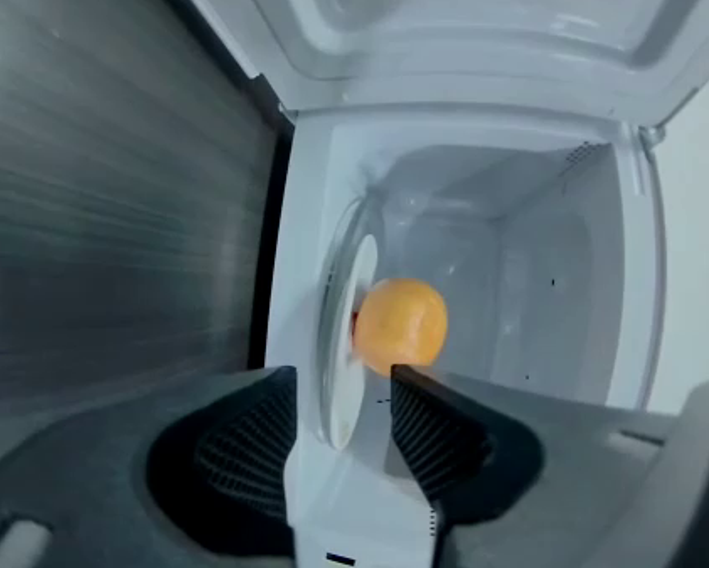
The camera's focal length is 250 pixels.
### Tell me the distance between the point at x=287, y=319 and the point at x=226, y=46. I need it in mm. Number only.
154

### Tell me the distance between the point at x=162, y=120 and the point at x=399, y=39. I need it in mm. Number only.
114

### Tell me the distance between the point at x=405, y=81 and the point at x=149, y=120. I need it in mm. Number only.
126

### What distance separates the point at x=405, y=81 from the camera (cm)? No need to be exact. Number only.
11

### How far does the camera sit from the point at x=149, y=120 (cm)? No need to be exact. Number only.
8

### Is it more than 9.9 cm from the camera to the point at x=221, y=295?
yes

